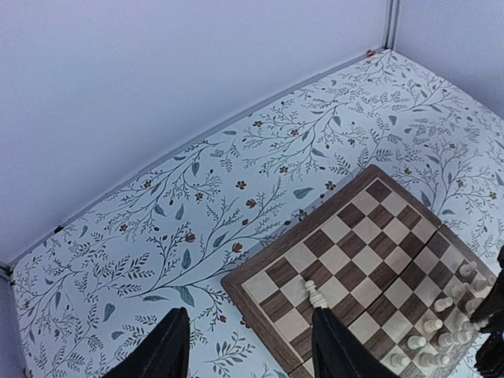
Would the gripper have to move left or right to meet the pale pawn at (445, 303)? right
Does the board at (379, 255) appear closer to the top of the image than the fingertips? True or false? true
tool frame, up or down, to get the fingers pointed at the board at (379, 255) down
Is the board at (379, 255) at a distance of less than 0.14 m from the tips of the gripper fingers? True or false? false
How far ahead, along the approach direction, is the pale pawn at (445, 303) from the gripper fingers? around 0.091 m
